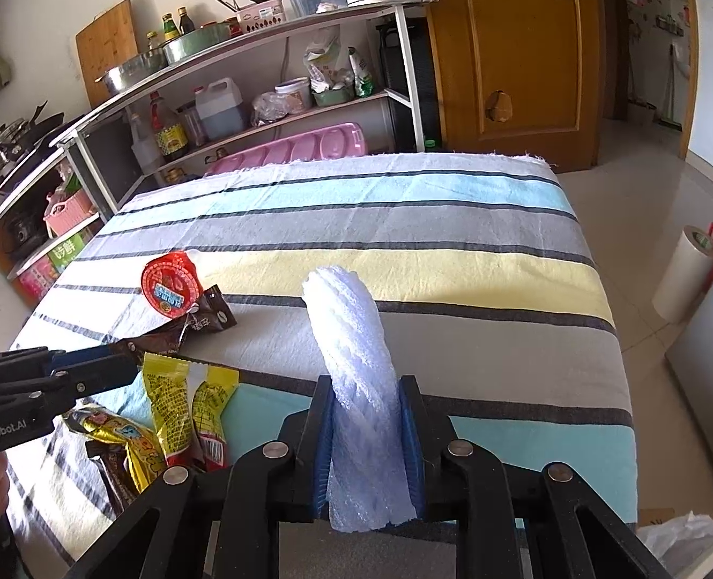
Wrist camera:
the point at column 382, row 526 camera range (millimeters): 91
measured distance the point at column 370, row 440 to the point at column 382, row 526 (millimeters): 34
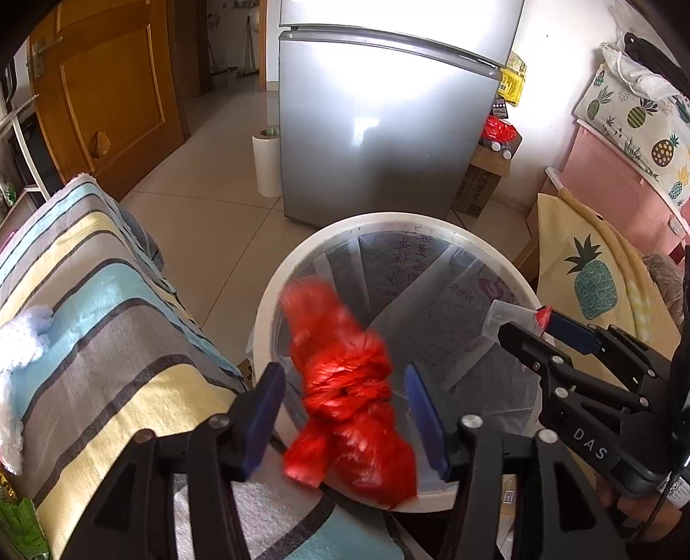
the point at column 429, row 316 camera range (millimeters): 304
measured distance the point at column 257, row 253 to the point at column 200, row 271 (millimeters): 186
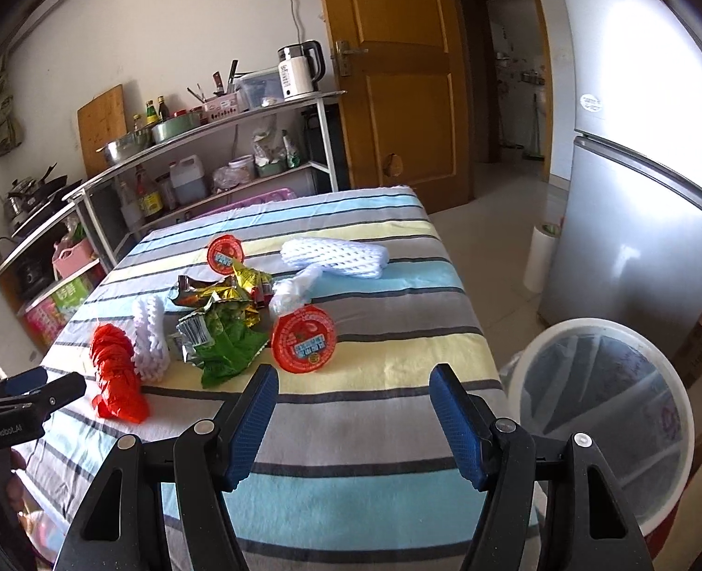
the point at column 307, row 114 camera range (millimeters): 1272
measured distance the point at column 219, row 232 to the point at column 274, row 163 (millimeters): 926
